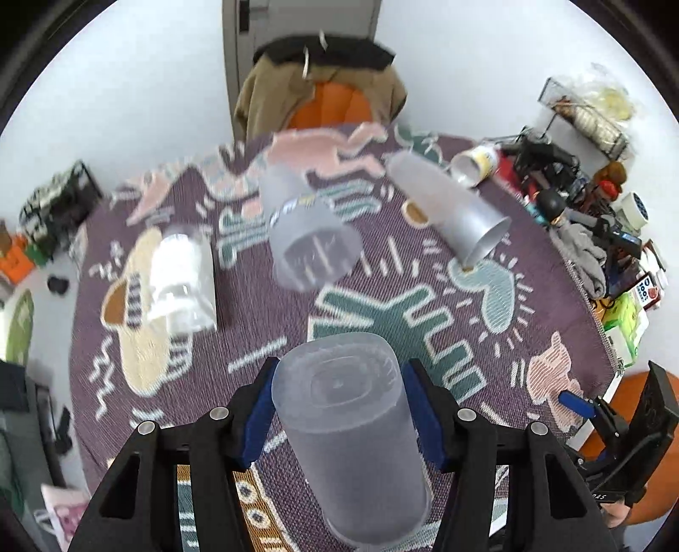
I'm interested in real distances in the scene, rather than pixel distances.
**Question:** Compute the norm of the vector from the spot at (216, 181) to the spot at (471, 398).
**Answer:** Best guess: 17 inches.

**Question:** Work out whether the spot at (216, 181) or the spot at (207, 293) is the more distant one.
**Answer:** The more distant is the spot at (216, 181).

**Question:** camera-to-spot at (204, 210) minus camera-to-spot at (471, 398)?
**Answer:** Something like 3 inches.

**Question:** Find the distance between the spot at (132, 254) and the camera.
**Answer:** Its depth is about 11 inches.

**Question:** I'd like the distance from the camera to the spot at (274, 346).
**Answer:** Depth: 10 inches.

